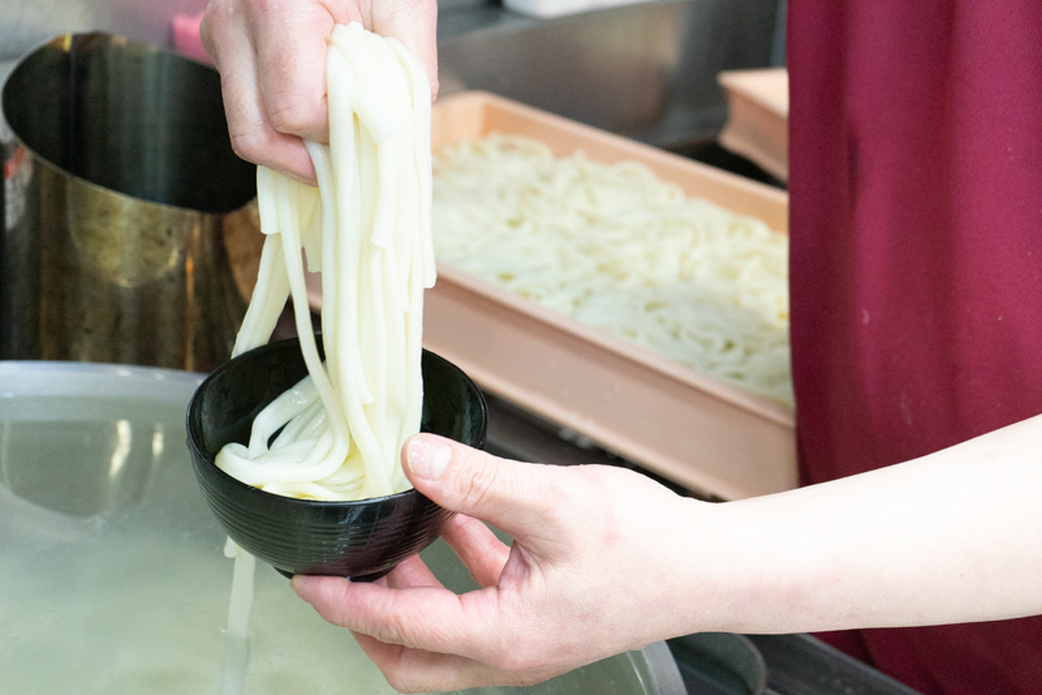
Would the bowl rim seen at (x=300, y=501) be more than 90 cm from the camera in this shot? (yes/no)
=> No
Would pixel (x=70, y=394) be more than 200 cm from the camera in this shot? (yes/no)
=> No
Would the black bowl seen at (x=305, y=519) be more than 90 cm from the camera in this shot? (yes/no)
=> No
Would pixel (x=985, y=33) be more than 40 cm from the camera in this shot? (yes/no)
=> Yes
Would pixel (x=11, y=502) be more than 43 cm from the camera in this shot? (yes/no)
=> Yes
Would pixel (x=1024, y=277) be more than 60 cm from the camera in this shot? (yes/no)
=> Yes
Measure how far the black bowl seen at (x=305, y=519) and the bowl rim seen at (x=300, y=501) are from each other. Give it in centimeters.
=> 1.0 cm
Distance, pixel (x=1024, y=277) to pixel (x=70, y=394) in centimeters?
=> 51.3 cm
